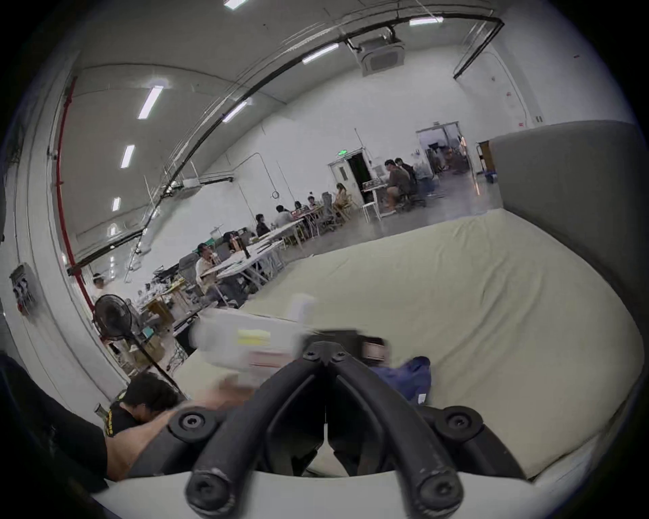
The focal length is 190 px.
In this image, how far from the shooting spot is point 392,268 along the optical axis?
3.114 ft

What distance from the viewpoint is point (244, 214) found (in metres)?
9.042

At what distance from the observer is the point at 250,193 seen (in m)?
8.429

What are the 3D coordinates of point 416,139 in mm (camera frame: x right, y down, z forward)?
(3204, -4196, 5335)

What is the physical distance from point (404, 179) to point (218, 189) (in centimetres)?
897.3

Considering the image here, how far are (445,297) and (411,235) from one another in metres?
0.770

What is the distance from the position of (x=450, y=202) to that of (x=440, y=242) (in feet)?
11.160

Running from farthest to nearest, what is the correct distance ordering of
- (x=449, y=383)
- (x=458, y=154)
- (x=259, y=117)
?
(x=259, y=117) → (x=458, y=154) → (x=449, y=383)

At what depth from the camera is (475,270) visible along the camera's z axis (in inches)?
24.42

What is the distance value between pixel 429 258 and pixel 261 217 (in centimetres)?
547.9

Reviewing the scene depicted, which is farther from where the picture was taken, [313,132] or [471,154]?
[313,132]

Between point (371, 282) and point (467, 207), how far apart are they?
3.225 m

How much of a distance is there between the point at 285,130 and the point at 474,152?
733.0 cm

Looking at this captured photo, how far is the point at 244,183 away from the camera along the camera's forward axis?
8299 mm

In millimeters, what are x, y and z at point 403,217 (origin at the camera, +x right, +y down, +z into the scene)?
(1665, -903, 3791)

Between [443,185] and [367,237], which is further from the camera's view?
[443,185]

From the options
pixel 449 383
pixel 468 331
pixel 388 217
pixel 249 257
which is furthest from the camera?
pixel 388 217

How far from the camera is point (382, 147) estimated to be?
587.9 cm

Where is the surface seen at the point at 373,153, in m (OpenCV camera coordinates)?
(1.744, -3.811, 6.095)

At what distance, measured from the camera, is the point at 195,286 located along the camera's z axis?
8.119ft

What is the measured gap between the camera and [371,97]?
16.843ft

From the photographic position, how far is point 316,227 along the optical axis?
5.527 meters

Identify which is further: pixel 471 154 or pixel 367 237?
pixel 471 154
